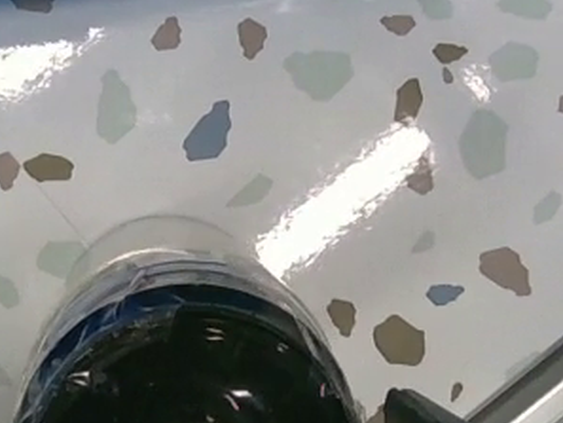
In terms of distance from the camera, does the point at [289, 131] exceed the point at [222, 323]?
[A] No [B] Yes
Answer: B
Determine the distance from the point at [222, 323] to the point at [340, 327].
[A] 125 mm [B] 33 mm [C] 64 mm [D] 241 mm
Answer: A
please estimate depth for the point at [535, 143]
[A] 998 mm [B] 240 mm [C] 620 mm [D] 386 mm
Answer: B
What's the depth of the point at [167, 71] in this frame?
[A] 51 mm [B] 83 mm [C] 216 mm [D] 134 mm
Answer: C
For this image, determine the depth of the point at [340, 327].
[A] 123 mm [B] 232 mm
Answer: B
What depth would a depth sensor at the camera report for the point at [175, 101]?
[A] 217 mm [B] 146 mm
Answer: A
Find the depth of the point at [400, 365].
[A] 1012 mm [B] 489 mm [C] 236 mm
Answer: C
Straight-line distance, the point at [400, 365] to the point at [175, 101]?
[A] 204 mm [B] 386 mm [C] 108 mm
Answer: C
